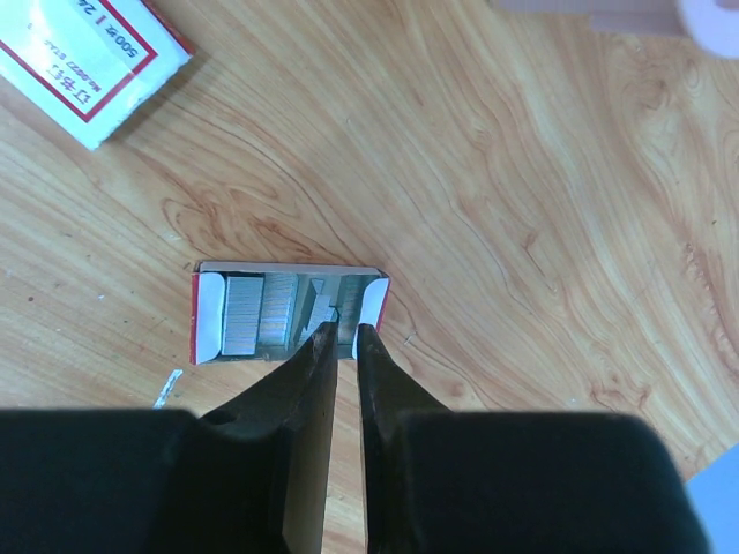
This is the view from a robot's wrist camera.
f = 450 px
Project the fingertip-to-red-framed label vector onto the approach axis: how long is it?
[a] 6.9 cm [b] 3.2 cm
[b] 3.2 cm
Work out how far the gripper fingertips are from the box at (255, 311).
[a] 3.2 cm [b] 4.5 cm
[a] 3.2 cm
